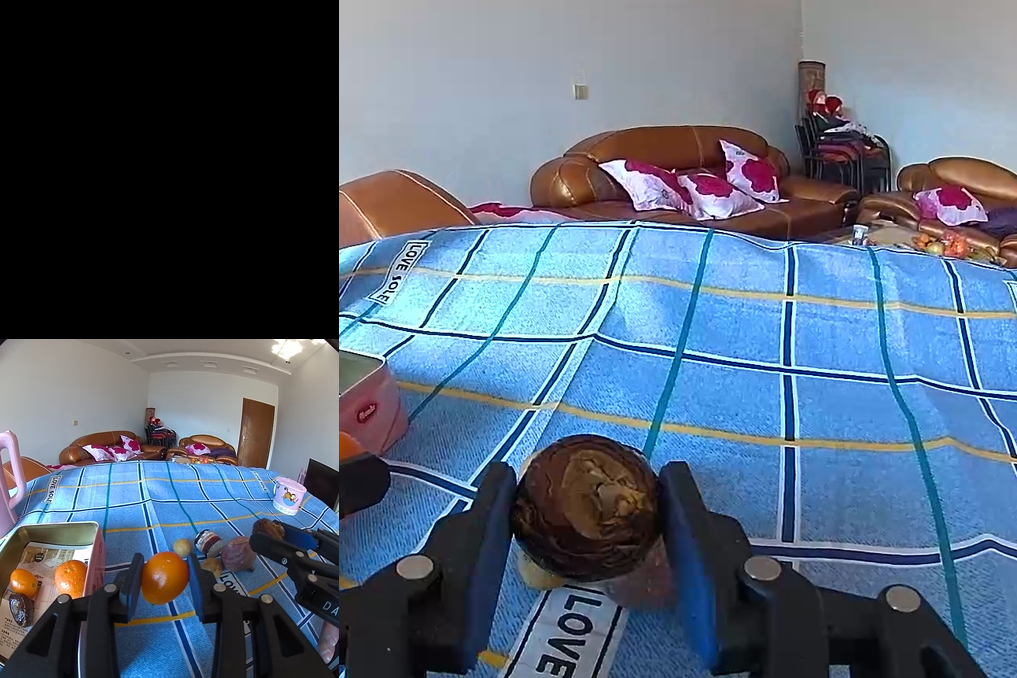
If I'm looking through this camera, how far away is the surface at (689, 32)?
2.976 meters

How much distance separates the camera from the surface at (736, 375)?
0.325 meters

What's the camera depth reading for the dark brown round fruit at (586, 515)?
0.103 meters

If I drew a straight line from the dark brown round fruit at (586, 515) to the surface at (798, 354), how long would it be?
0.270 meters

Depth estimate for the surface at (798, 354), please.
0.348 meters

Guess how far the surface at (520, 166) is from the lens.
2.451 meters

